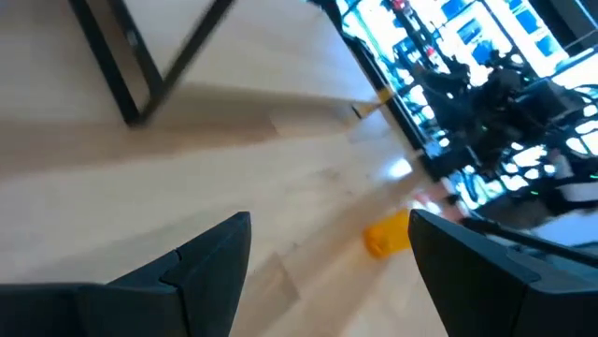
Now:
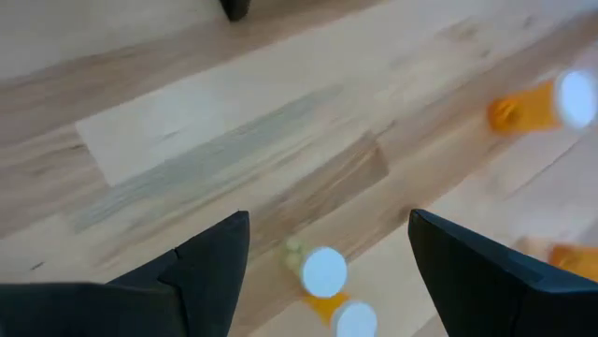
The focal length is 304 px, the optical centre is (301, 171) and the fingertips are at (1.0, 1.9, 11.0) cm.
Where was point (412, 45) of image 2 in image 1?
[298, 178]
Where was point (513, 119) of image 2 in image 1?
[383, 245]
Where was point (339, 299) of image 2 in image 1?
out of view
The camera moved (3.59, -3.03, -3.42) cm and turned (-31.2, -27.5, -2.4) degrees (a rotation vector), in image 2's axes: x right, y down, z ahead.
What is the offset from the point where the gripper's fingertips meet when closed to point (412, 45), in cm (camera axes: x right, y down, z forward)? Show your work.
Match in image 1: (298, 178)
Lens distortion: small
With the camera's turn undone = (298, 178) rotated by (31.2, 27.5, 2.4) degrees = (477, -16)
Parallax in x = 477 - 412 = 65 px
Pixels from centre = 477 - 301 = 176 px
Depth = (focal length * move right - pixels from centre * move ahead) / parallax = (304 * 3.59 - 176 * (-3.42)) / 65 = (1091.36 - (-601.92)) / 65 = 1693.28 / 65 = 26.1 cm
Right of the camera ≈ 9.6 cm
Down from the camera ≈ -10.9 cm
Offset = (right, down, depth) - fingertips = (9.6, -10.9, 26.1) - (1.0, 1.9, 11.0) = (8.6, -12.8, 15.1) cm
Would the fingertips close on that exact spot? no
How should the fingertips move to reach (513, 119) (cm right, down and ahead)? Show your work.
Match in image 1: (383, 245)
Lens distortion: small
With the camera's turn undone = (383, 245) rotated by (31.2, 27.5, 2.4) degrees = (587, 76)
Parallax in x = 587 - 513 = 74 px
Pixels from centre = 587 - 301 = 286 px
Depth = (focal length * move right - pixels from centre * move ahead) / parallax = (304 * 3.59 - 286 * (-3.42)) / 74 = (1091.36 - (-978.12)) / 74 = 2069.48 / 74 = 28.0 cm
Right of the camera ≈ 19.8 cm
Down from the camera ≈ -4.9 cm
Offset = (right, down, depth) - fingertips = (19.8, -4.9, 28.0) - (1.0, 1.9, 11.0) = (18.8, -6.8, 17.0) cm
Would the fingertips close on that exact spot? no
